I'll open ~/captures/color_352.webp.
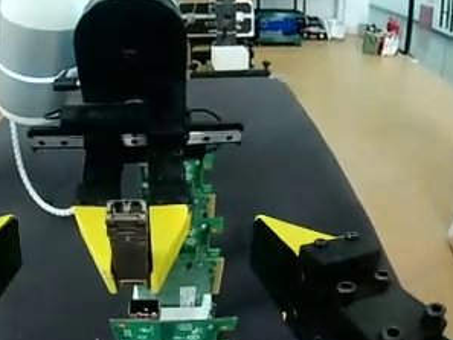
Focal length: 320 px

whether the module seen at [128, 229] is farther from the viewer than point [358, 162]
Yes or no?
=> No.
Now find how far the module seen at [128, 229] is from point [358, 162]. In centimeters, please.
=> 189.0 cm.
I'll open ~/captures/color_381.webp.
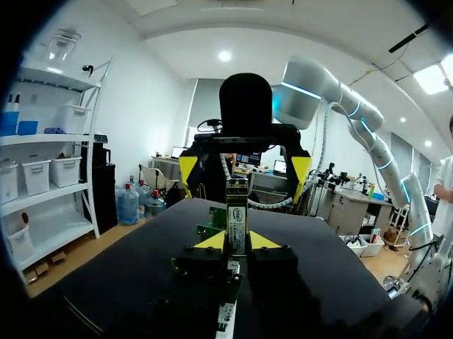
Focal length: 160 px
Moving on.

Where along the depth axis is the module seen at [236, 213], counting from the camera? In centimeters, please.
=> 11.0 cm.
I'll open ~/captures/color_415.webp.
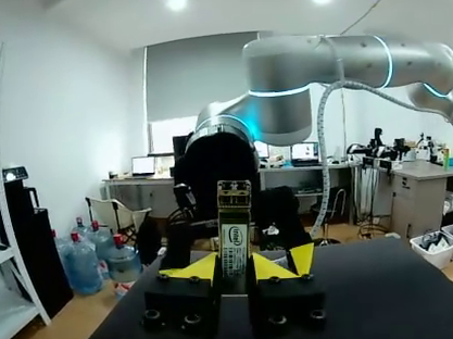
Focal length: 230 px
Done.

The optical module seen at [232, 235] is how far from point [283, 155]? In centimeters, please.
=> 275.0 cm.
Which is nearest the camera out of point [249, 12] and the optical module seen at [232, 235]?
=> The optical module seen at [232, 235].
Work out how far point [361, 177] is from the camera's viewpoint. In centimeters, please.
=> 225.7 cm.
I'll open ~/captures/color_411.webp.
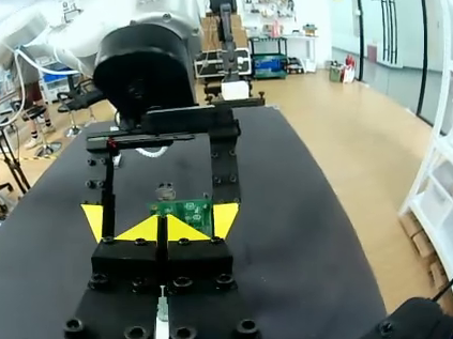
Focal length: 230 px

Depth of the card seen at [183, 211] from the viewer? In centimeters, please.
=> 20.0 cm.
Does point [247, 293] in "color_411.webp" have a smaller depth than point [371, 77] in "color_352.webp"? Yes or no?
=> Yes.
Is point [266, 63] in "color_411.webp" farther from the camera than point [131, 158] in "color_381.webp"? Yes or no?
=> Yes.
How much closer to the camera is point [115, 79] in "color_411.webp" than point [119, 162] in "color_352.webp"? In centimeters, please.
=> 6.0 cm.
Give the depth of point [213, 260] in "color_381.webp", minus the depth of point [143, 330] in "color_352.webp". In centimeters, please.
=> -8.4 cm.
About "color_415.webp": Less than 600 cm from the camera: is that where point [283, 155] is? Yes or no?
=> Yes.
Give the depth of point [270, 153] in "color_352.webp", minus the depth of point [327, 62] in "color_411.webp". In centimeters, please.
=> -350.7 cm.
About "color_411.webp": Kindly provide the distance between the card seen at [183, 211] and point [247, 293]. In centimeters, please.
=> 15.6 cm.
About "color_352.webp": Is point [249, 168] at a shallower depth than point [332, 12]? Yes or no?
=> Yes.
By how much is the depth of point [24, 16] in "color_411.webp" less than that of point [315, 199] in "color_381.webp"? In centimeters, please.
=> 194.2 cm.
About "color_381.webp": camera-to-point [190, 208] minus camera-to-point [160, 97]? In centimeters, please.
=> -182.8 cm.
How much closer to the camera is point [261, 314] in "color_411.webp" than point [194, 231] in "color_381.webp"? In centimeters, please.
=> 20.5 cm.
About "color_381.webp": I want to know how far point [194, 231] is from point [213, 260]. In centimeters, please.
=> 40.8 cm.
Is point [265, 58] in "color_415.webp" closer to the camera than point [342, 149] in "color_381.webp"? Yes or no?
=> Yes.
